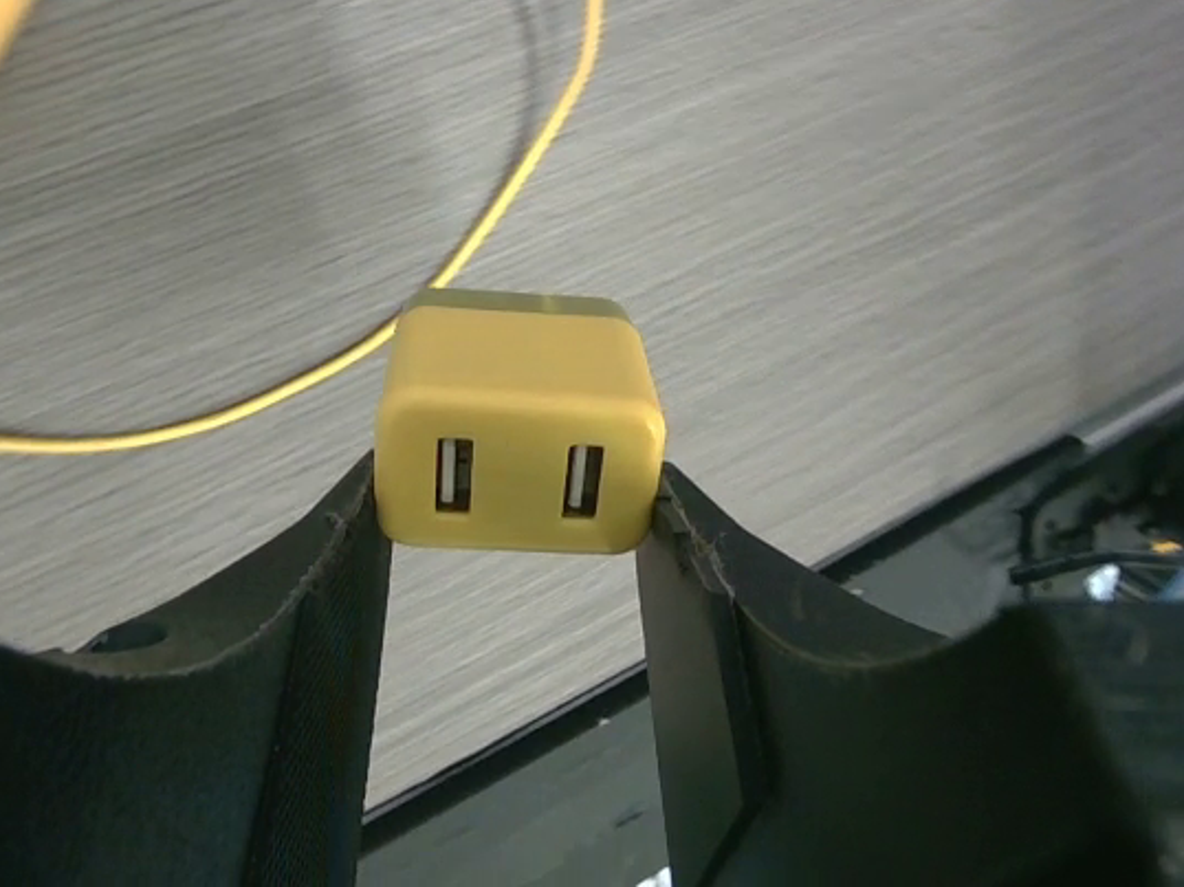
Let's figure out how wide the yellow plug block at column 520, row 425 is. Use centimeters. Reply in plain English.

I'd put it at 4.0 centimetres.

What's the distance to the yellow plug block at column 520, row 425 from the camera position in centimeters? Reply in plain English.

The camera is 11.9 centimetres from the yellow plug block at column 520, row 425.

